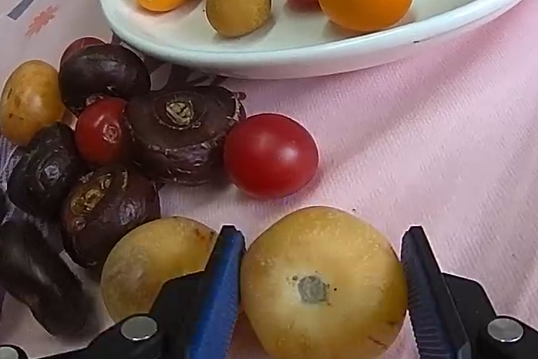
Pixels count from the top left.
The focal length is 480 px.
Input: From this vantage point, how far off is the pale yellow fruit near (323, 285) in mm? Tell me briefly.
Output: Approximately 102 millimetres.
Input: From this vantage point, how far off is the dark passion fruit near (177, 131) in mm? Tell me briefly.
Output: The camera is 158 millimetres from the dark passion fruit near (177, 131).
Input: Is the red tomato near (267, 152) small enough across to fit a 20 millimetres opening? Reply YES or NO.
Output: NO
